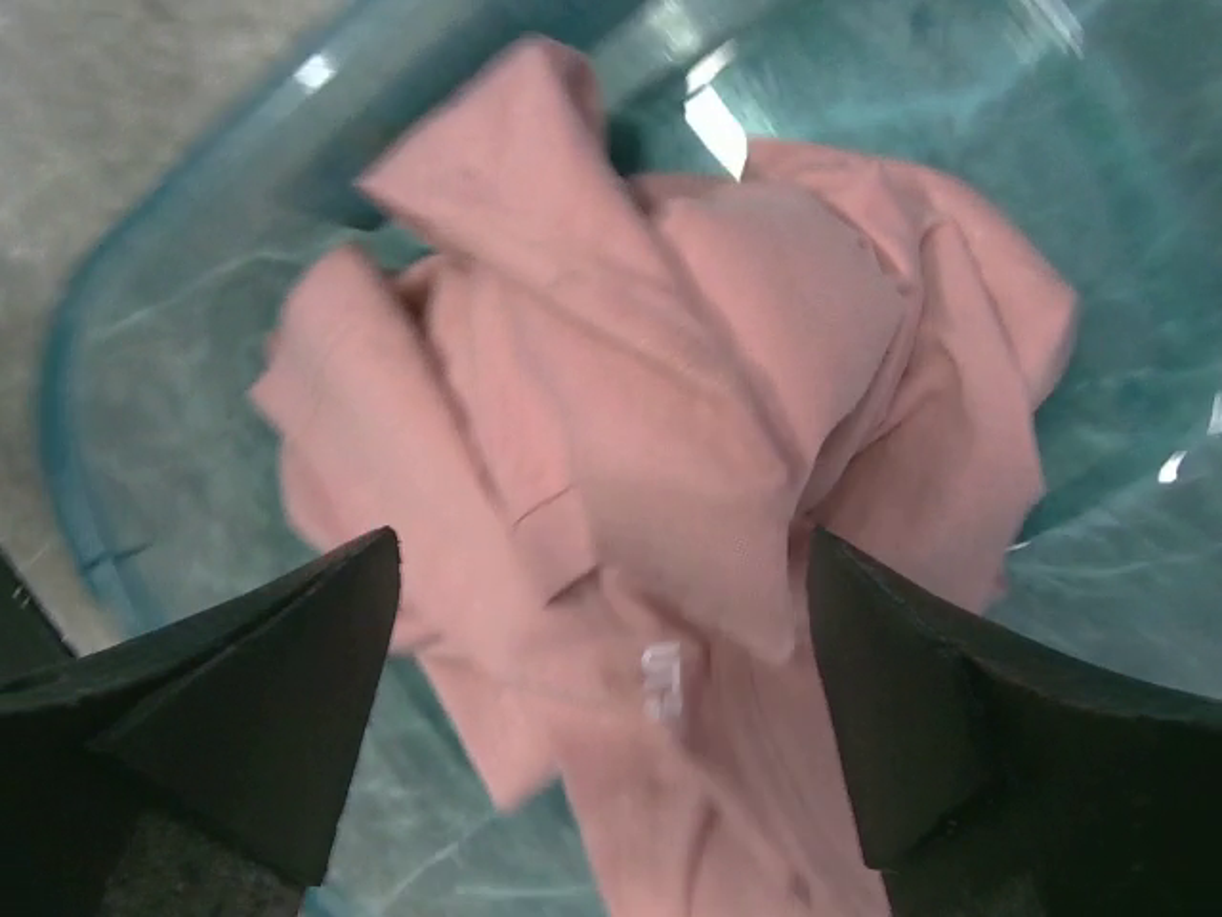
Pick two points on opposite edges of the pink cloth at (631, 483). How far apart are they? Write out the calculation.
Actual span: about 23.8 cm
Opposite edges: (512, 806), (757, 142)
Span in the image = sqrt((757 - 512)^2 + (806 - 142)^2) = 708 px
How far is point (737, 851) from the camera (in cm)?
18.9
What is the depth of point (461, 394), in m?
0.221
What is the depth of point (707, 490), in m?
0.161
